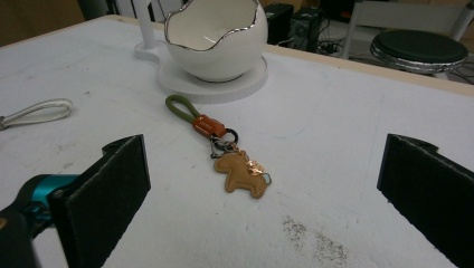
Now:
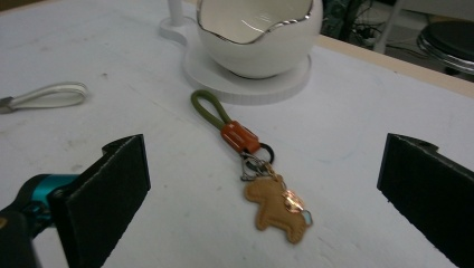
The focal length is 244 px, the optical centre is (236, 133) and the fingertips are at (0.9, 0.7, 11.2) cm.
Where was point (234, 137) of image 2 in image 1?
[204, 126]
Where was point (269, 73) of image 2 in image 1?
[231, 74]
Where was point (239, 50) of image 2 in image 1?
[202, 57]
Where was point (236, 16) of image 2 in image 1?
[199, 33]
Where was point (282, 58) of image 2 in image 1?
[239, 60]
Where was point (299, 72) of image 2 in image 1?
[256, 72]
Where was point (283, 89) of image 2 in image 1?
[244, 87]
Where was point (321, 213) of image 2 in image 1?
[279, 175]
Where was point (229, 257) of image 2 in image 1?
[204, 214]
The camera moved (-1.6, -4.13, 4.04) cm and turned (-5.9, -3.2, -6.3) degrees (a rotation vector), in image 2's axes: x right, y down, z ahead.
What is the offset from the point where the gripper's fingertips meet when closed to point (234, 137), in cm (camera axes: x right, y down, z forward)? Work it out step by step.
Same point in image 1: (204, 126)
Lens distortion: small
With the camera's turn undone = (204, 126) rotated by (5.9, 3.2, 6.3) degrees = (220, 98)
Shift in y = 98 - 137 = -39 px
Pixels from centre = 98 - 133 = -35 px
Depth = (focal length * move down - pixels from centre * move ahead) / shift = (244 * (-4.13) - (-35) * 4.04) / (-39) = (-1007.72 - (-141.4)) / (-39) = -866.32 / (-39) = 22.2 cm
Right of the camera = (x - centre x) * depth / focal length = (234 - 236) * 22.2 / 244 = -0.2 cm
Down from the camera = (y - centre y) * depth / focal length = (137 - 133) * 22.2 / 244 = 0.4 cm
Offset = (right, down, depth) - fingertips = (-0.2, 0.4, 22.2) - (0.9, 0.7, 11.2) = (-1.1, -0.3, 11.0) cm
Is that point where the fingertips would close? no
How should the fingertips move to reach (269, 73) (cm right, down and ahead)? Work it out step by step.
Same point in image 1: (231, 74)
Lens distortion: small
With the camera's turn undone = (231, 74) rotated by (5.9, 3.2, 6.3) degrees = (253, 47)
Shift in y = 47 - 73 = -26 px
Pixels from centre = 47 - 133 = -86 px
Depth = (focal length * move down - pixels from centre * move ahead) / shift = (244 * (-4.13) - (-86) * 4.04) / (-26) = (-1007.72 - (-347.44)) / (-26) = -660.28 / (-26) = 25.4 cm
Right of the camera = (x - centre x) * depth / focal length = (269 - 236) * 25.4 / 244 = 3.4 cm
Down from the camera = (y - centre y) * depth / focal length = (73 - 133) * 25.4 / 244 = -6.2 cm
Offset = (right, down, depth) - fingertips = (3.4, -6.2, 25.4) - (0.9, 0.7, 11.2) = (2.5, -6.9, 14.2) cm
Is that point where the fingertips would close? no
